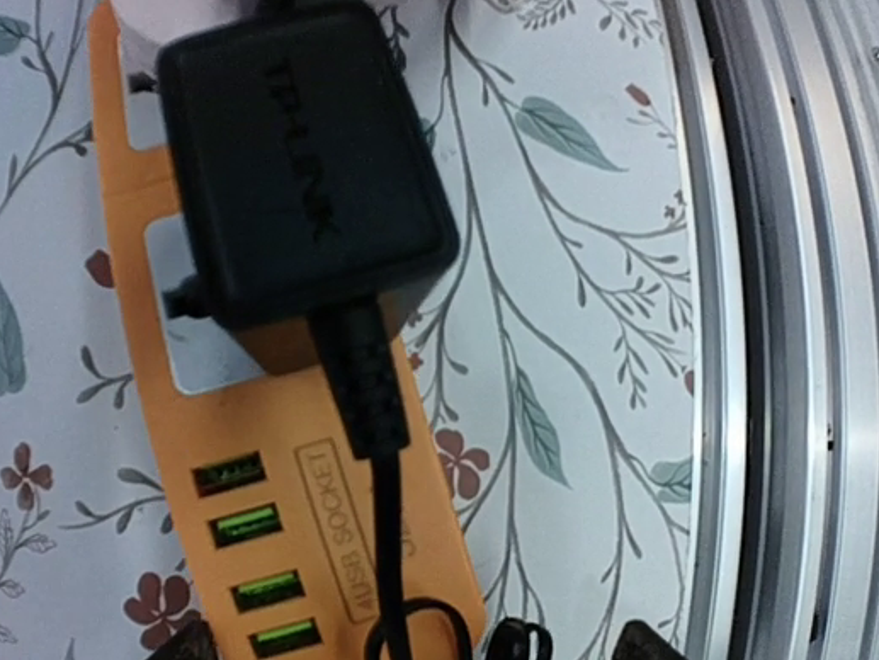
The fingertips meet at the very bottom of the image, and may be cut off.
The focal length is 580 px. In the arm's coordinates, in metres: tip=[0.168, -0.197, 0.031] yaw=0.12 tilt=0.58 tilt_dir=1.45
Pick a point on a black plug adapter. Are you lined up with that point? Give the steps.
Black plug adapter: at (315, 206)
Spot straight below the gripper: (417, 658)
Error right in the image ≈ -0.017 m
Error up in the image ≈ 0.061 m
Image right, in the arm's axes = (cos(yaw), sin(yaw)) = (cos(0.12), sin(0.12)) = (0.993, 0.120)
Image up, in the arm's axes = (-sin(yaw), cos(yaw)) = (-0.120, 0.993)
Move = error right · image right + error up · image up = -0.017 · (0.993, 0.120) + 0.061 · (-0.120, 0.993) = (-0.024, 0.059) m
Target = tip + move = (0.168, -0.197) + (-0.024, 0.059) = (0.144, -0.138) m
Length of the move = √((-0.024)² + 0.059²) = 0.064 m
Lined up (within 0.02 m)? 0.064 ≥ 0.02, so no
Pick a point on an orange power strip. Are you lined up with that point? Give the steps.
Orange power strip: at (267, 487)
Spot straight below the gripper: (417, 658)
Error right in the image ≈ -0.026 m
Error up in the image ≈ 0.030 m
Image right, in the arm's axes = (cos(yaw), sin(yaw)) = (cos(0.12), sin(0.12)) = (0.993, 0.120)
Image up, in the arm's axes = (-sin(yaw), cos(yaw)) = (-0.120, 0.993)
Move = error right · image right + error up · image up = -0.026 · (0.993, 0.120) + 0.030 · (-0.120, 0.993) = (-0.029, 0.027) m
Target = tip + move = (0.168, -0.197) + (-0.029, 0.027) = (0.139, -0.170) m
Length of the move = √((-0.029)² + 0.027²) = 0.040 m
Lined up (within 0.02 m)? 0.040 ≥ 0.02, so no
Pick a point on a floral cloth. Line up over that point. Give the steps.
Floral cloth: at (33, 579)
Spot straight below the gripper: (417, 658)
Error right in the image ≈ -0.090 m
Error up in the image ≈ 0.001 m
Image right, in the arm's axes = (cos(yaw), sin(yaw)) = (cos(0.12), sin(0.12)) = (0.993, 0.120)
Image up, in the arm's axes = (-sin(yaw), cos(yaw)) = (-0.120, 0.993)
Move = error right · image right + error up · image up = -0.090 · (0.993, 0.120) + 0.001 · (-0.120, 0.993) = (-0.089, -0.010) m
Target = tip + move = (0.168, -0.197) + (-0.089, -0.010) = (0.079, -0.207) m
Length of the move = √((-0.089)² + (-0.010)²) = 0.090 m
Lined up before the move (within 0.02 m)? 0.090 ≥ 0.02, so no
